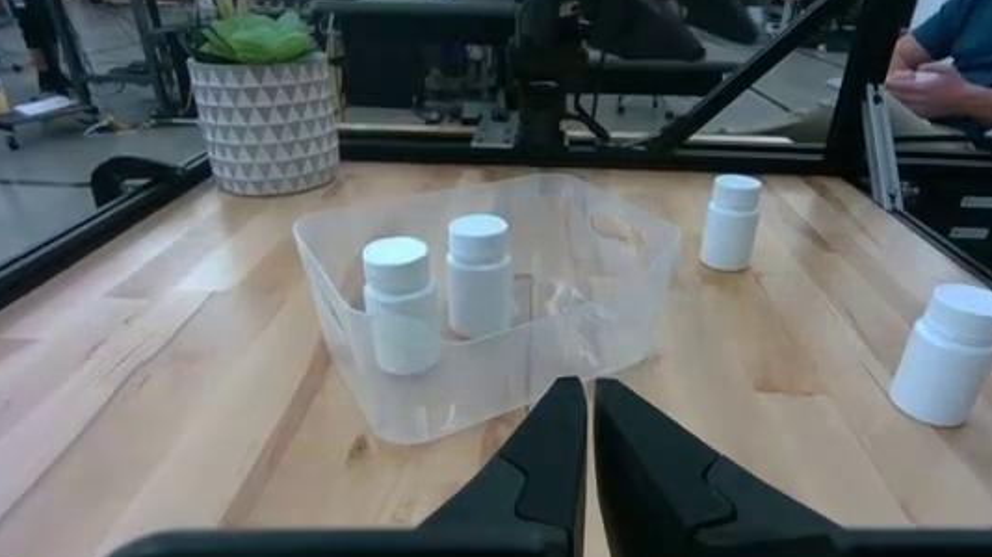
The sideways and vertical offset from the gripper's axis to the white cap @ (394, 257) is 8 centimeters to the left and 3 centimeters down.
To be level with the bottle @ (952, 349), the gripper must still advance 19 centimeters.
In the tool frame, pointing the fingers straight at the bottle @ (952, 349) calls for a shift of 21 centimeters to the right and 8 centimeters down.
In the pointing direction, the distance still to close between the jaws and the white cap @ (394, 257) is 21 centimeters.
